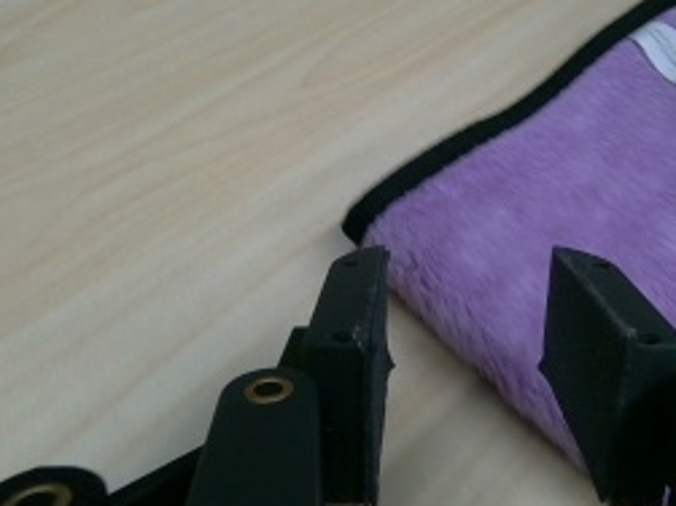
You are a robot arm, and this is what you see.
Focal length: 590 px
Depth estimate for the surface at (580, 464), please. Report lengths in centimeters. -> The depth is 13.1cm.
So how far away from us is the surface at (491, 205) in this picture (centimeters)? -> It's about 16.0cm away.
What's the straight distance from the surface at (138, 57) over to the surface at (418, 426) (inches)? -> The distance is about 6.1in.
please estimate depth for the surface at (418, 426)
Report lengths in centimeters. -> It's roughly 14.0cm from the lens.
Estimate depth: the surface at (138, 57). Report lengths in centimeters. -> Maybe 20.9cm.
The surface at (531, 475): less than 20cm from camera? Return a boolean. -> True
